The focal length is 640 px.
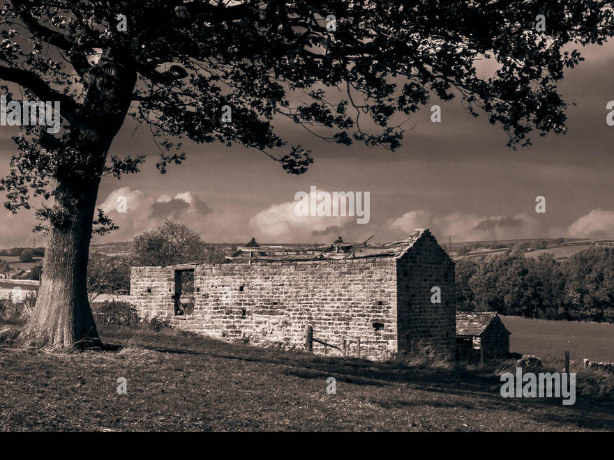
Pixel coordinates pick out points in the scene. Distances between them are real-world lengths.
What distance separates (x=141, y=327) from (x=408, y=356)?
1287 cm

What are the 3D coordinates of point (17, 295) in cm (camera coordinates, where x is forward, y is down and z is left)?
(3615, 366, 1603)

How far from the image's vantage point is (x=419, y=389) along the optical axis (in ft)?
48.0

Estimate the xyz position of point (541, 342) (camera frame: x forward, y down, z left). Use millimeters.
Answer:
(69388, 12390, -25725)

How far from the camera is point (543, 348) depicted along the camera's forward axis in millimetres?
63589

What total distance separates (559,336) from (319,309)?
5782 cm

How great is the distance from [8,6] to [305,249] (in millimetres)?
15598

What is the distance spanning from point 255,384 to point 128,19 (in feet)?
25.3

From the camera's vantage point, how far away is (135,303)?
3207 centimetres

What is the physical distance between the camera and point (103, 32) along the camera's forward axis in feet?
42.8

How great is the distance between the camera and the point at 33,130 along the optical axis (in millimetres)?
14833

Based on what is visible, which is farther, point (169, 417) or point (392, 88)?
point (392, 88)

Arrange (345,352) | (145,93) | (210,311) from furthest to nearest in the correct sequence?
(210,311)
(345,352)
(145,93)

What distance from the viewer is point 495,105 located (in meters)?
13.1

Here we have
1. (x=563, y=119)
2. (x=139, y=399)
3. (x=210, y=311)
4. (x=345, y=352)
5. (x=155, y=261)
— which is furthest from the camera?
(x=155, y=261)

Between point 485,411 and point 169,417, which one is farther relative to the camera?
point 485,411

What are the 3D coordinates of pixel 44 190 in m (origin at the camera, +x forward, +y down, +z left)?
(15.13, -0.91, 6.08)

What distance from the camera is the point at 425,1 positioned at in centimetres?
1172

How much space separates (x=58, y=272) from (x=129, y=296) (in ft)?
64.6

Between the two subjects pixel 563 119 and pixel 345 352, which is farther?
pixel 345 352

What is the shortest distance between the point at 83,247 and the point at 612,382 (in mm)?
16497
